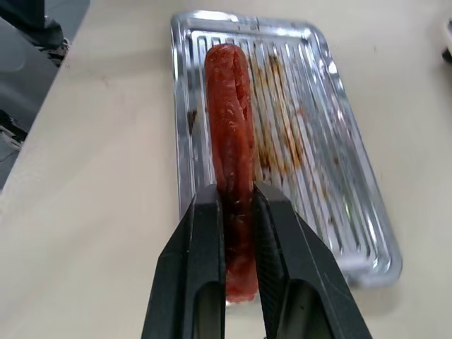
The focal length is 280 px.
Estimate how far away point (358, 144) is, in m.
0.221
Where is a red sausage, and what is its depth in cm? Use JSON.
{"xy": [229, 126], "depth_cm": 8.9}
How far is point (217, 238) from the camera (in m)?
0.066
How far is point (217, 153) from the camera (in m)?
0.090
